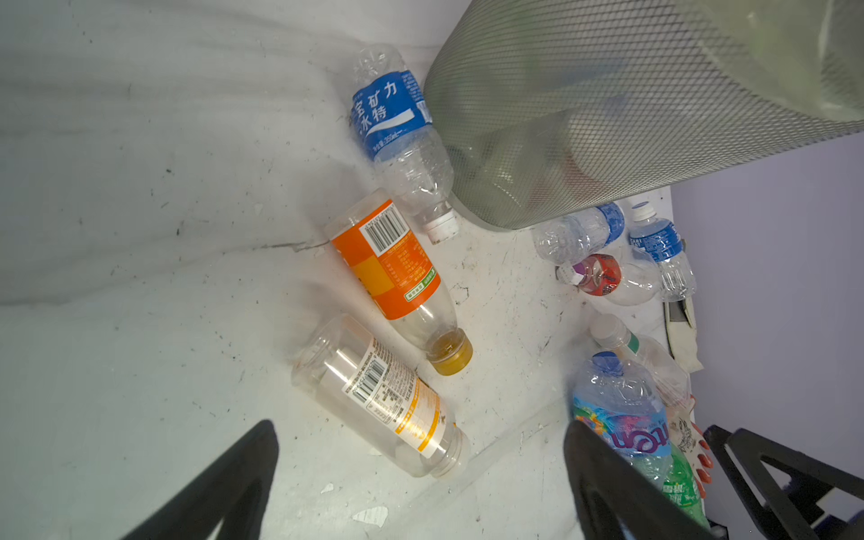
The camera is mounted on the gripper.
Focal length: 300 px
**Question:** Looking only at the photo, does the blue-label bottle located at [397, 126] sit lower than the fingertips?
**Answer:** No.

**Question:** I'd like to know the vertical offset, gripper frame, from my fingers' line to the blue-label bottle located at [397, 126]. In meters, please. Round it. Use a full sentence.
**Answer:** Aligning the fingers with the blue-label bottle located at [397, 126], as seen in the wrist camera, takes a vertical move of 0.07 m up.

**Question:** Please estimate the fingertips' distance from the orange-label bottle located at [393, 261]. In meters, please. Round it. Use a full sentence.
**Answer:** The gap between the jaw tips and the orange-label bottle located at [393, 261] is about 0.14 m.

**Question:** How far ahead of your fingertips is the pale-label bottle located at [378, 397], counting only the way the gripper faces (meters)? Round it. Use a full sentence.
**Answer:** The gripper's remaining advance to be level with the pale-label bottle located at [378, 397] is 0.09 m.

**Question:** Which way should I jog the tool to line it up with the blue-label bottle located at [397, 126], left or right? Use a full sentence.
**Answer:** To line up with the blue-label bottle located at [397, 126], the gripper must shift left.

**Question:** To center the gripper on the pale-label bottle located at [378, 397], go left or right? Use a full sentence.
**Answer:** To reach the pale-label bottle located at [378, 397], the hand has to go left.

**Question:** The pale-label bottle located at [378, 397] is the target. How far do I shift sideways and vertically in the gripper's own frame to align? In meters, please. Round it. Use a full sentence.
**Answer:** In gripper coordinates, pointing the fingers straight at the pale-label bottle located at [378, 397] calls for a shift of 0.03 m left and 0.08 m down.

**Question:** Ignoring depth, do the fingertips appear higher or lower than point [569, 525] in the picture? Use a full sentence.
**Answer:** The fingertips are higher in the picture.

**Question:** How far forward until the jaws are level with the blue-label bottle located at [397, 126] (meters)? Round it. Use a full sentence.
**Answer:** Along the gripper's pointing direction, the blue-label bottle located at [397, 126] lies ahead of the fingertips by 0.21 m.

